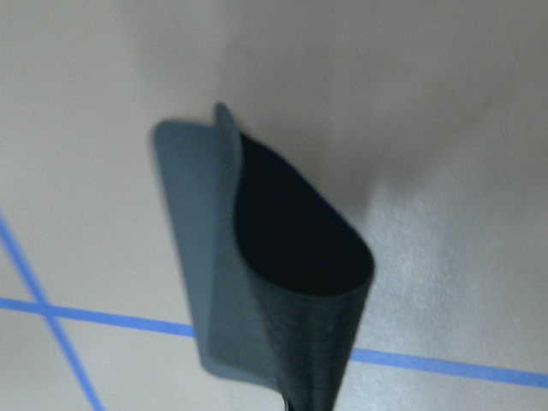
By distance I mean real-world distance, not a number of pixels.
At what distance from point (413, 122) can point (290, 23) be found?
0.203ft

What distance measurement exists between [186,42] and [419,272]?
151 mm

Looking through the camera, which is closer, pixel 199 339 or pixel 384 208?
pixel 384 208

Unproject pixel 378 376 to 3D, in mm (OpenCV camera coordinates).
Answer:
(63, 105, 239)

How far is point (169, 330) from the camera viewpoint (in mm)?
267

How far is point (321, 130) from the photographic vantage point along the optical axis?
0.170m

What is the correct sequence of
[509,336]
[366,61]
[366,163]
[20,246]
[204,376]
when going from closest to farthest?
[366,61]
[366,163]
[509,336]
[20,246]
[204,376]

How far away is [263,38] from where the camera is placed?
0.513 ft

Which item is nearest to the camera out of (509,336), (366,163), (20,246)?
(366,163)

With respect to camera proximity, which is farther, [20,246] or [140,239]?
[20,246]

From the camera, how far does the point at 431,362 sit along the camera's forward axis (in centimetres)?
22.4

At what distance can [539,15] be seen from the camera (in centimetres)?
13.1

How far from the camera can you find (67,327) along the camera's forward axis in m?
0.295

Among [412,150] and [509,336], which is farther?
[509,336]

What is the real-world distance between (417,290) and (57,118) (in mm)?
203

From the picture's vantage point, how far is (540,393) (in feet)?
0.711

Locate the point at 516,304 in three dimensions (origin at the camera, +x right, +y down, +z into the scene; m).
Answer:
(0.118, 0.049, 0.192)

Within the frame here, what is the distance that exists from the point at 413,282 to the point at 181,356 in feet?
0.564

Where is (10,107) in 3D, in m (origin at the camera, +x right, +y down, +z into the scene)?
(-0.137, -0.050, 0.204)

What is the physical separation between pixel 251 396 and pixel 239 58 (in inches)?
9.13

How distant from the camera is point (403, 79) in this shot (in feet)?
0.498

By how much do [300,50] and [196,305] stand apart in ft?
0.541

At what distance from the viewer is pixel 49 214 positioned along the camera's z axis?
23.7cm
